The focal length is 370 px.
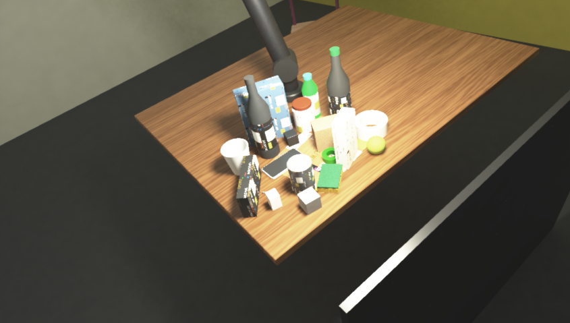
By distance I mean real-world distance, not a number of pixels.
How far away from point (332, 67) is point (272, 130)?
0.916ft

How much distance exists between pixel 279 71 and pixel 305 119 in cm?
25.3

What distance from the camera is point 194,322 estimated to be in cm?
189.0

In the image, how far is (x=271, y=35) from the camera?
1360 millimetres

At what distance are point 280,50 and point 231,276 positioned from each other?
126.0 cm

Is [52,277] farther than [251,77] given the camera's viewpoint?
Yes

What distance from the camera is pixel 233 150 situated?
1.27 metres

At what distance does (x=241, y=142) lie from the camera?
124.9 cm

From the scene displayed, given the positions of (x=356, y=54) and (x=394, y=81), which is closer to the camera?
(x=394, y=81)

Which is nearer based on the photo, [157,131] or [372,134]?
[372,134]

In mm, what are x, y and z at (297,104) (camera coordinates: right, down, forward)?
(45, -201, 1305)

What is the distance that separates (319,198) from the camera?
1.06 meters

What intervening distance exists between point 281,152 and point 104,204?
191.3 cm

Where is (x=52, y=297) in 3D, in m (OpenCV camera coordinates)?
(-1.347, 0.787, 2.170)

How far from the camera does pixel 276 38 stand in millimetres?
1372

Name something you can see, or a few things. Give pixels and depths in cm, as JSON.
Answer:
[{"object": "box", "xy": [249, 186], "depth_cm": 108.3}, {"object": "block", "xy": [291, 137], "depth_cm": 129.6}]

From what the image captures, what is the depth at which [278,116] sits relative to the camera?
1.31 m

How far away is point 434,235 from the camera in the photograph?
0.81 metres
